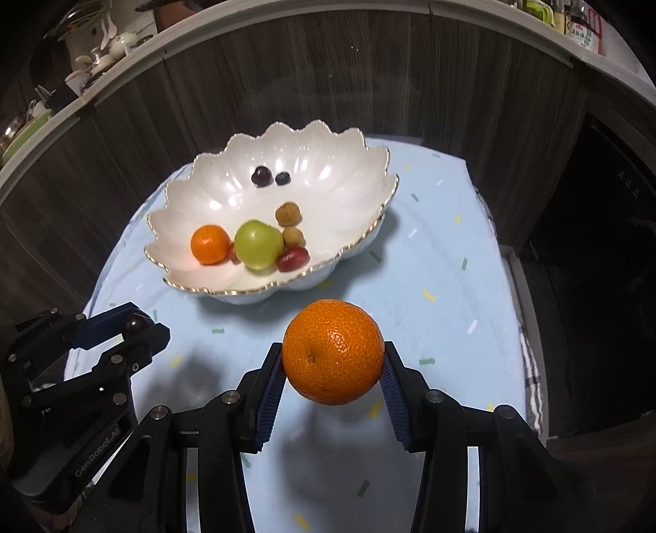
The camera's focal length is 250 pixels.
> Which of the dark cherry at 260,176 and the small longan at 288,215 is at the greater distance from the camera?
dark cherry
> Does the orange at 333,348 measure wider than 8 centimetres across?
no
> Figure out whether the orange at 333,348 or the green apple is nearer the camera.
orange
